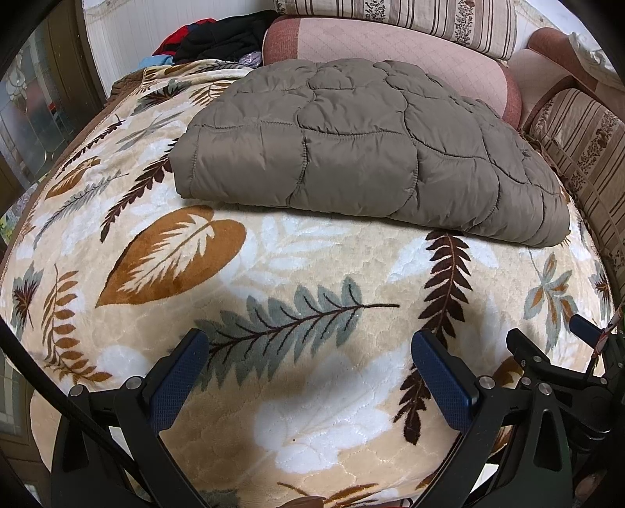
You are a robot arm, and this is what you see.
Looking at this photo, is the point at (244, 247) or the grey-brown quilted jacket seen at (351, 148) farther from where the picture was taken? the point at (244, 247)
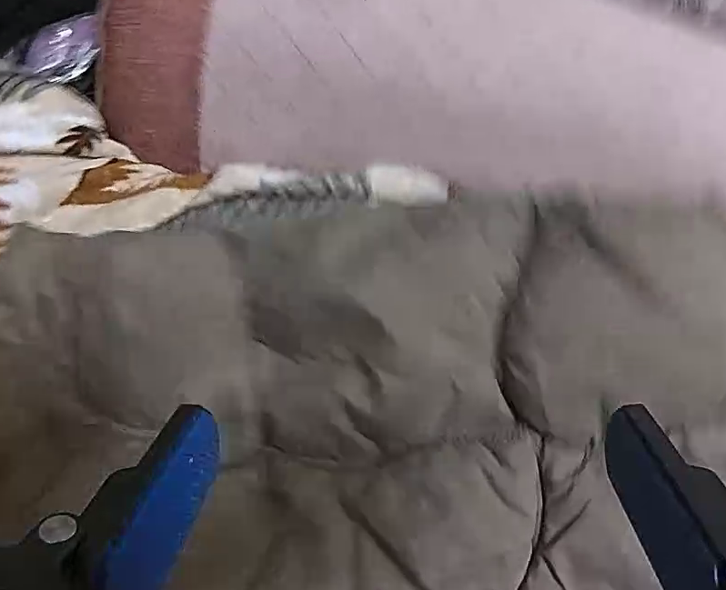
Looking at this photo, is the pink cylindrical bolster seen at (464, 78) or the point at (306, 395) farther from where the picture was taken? the pink cylindrical bolster seen at (464, 78)
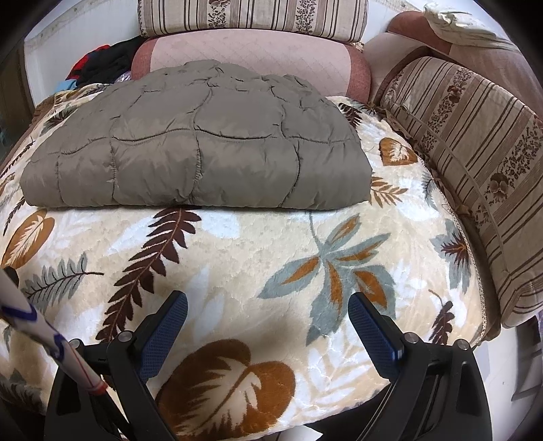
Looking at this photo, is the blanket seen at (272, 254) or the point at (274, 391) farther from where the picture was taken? the blanket seen at (272, 254)
